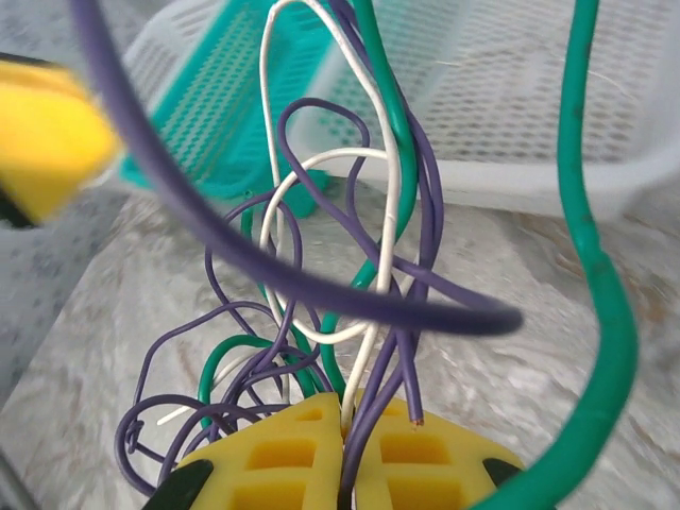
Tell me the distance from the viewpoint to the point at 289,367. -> 4.8 inches
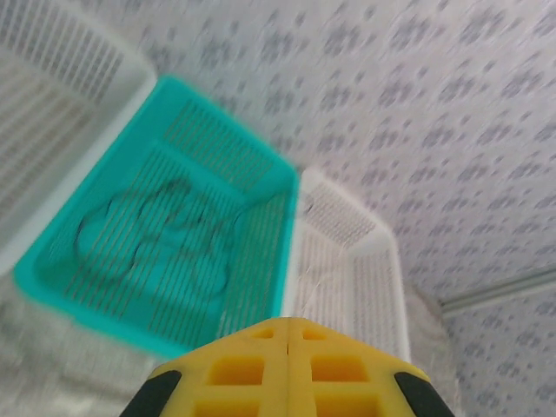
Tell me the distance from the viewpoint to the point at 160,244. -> 18.1 inches
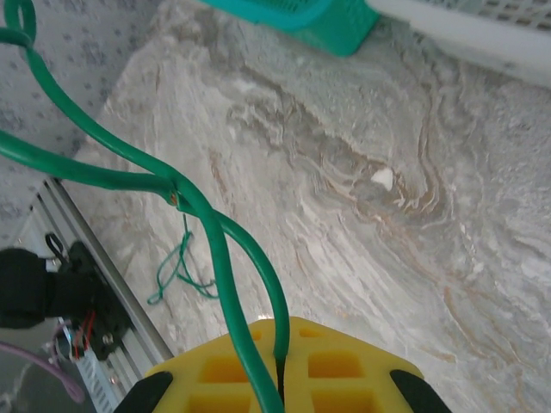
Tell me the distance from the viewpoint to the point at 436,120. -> 11.4 inches
